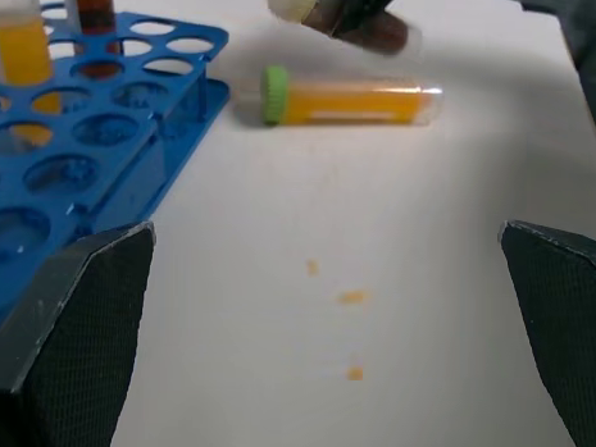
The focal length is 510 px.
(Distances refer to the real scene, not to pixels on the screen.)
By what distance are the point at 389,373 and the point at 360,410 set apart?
0.77 inches

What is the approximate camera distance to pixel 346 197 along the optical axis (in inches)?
10.68

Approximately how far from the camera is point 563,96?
0.402m

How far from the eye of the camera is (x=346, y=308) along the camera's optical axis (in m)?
0.215

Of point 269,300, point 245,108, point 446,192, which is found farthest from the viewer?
point 245,108

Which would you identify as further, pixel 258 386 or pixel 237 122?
pixel 237 122

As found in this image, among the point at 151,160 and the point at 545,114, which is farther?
the point at 545,114

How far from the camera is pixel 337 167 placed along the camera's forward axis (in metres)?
0.293

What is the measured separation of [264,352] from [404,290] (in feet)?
0.229

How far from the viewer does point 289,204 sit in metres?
0.262

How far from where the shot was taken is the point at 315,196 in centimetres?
27.0

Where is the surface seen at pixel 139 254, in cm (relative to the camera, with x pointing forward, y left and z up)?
(9.1, 2.9, -0.5)

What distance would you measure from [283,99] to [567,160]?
185mm

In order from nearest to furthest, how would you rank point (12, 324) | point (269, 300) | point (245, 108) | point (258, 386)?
point (12, 324)
point (258, 386)
point (269, 300)
point (245, 108)

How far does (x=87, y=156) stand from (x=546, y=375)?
0.180 m

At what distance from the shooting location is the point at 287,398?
181 mm

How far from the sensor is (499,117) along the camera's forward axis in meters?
0.362

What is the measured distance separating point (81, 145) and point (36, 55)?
69 mm

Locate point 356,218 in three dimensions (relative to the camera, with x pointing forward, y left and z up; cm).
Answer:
(25.9, -3.0, 0.3)

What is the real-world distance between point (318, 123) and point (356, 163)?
0.155ft

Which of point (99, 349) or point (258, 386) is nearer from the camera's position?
point (99, 349)

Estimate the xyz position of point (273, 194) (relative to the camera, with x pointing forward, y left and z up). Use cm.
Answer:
(26.8, 1.3, 1.6)

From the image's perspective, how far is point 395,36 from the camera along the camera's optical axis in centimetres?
35.7
